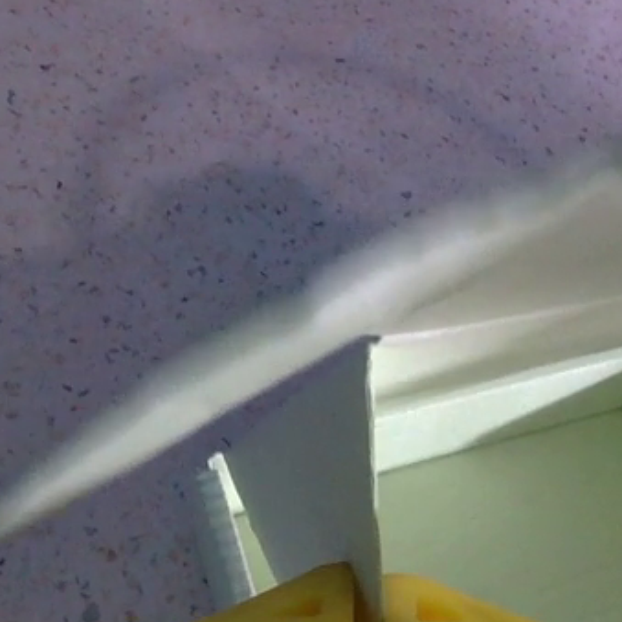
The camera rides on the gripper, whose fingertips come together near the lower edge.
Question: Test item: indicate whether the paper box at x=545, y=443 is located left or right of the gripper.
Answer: right

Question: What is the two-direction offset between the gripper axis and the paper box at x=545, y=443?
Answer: 56 mm to the right, 56 mm down

